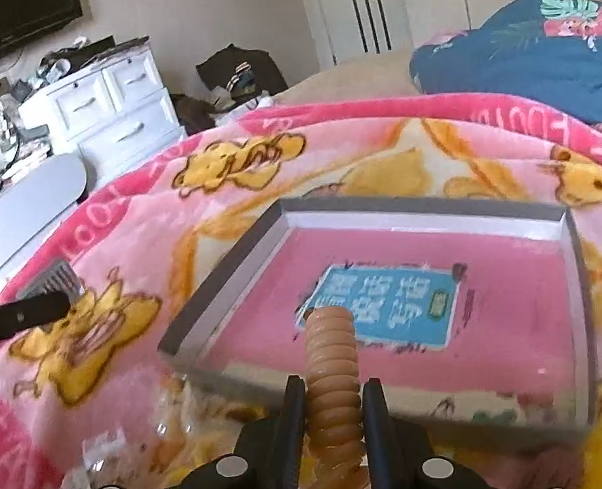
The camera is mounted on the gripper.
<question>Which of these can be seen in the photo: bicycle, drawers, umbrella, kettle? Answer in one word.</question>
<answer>Drawers</answer>
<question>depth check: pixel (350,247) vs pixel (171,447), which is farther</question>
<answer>pixel (350,247)</answer>
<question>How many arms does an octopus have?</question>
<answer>An octopus has eight arms.</answer>
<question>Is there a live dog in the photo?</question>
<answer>No, there is no live dog in the photo.</answer>
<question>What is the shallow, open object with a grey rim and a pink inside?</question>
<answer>It is a shallow tray or box lid.</answer>
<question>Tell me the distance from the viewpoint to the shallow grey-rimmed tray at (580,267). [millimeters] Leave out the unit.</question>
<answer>253</answer>
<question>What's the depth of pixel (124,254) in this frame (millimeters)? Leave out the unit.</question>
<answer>515</answer>
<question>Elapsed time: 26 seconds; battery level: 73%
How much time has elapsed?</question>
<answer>The elapsed time is 26 seconds.</answer>
